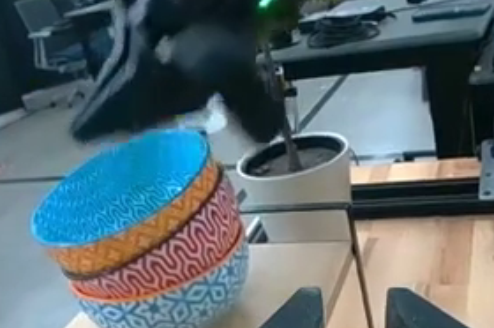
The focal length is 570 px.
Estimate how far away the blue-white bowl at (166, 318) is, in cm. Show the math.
True size ~ 9.6 cm
Opposite edges: (94, 322), (245, 277)
Apparent size = sqrt((245 - 94)**2 + (322 - 277)**2) = 158 px
Distance = focal length * true size / apparent size = 570 * 9.6 / 158 = 34.6 cm
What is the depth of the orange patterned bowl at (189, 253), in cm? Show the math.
True size ~ 9.5 cm
Opposite edges: (103, 299), (237, 211)
Apparent size = sqrt((237 - 103)**2 + (299 - 211)**2) = 160 px
Distance = focal length * true size / apparent size = 570 * 9.5 / 160 = 33.8 cm
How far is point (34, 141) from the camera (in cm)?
485.1
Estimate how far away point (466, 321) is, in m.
0.568
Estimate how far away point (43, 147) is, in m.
4.624
